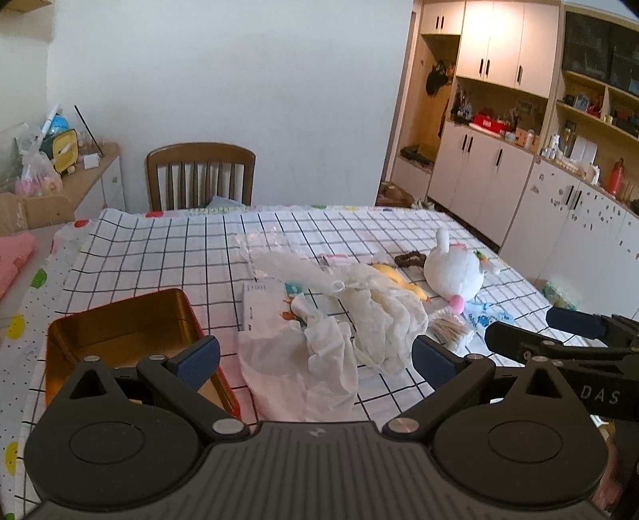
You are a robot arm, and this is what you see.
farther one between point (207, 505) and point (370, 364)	Point (370, 364)
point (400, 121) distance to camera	2929 millimeters
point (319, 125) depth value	1267 millimeters
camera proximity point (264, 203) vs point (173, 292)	Point (173, 292)
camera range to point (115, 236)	488 millimeters
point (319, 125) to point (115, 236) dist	1059 millimeters
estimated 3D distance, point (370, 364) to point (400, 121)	3213 millimeters
